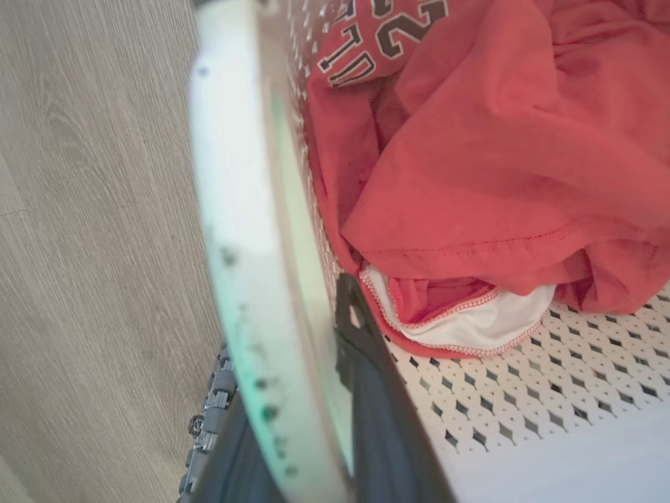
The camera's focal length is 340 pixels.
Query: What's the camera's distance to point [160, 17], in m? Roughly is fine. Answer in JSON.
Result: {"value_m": 0.33}
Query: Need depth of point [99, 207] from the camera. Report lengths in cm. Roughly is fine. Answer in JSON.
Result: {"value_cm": 37}
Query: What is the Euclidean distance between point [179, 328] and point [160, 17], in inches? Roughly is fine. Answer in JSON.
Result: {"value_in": 14}
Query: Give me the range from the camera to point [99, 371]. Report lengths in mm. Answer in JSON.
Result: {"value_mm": 436}
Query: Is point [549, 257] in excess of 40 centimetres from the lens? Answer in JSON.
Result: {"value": false}
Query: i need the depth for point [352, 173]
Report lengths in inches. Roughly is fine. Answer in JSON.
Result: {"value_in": 6}
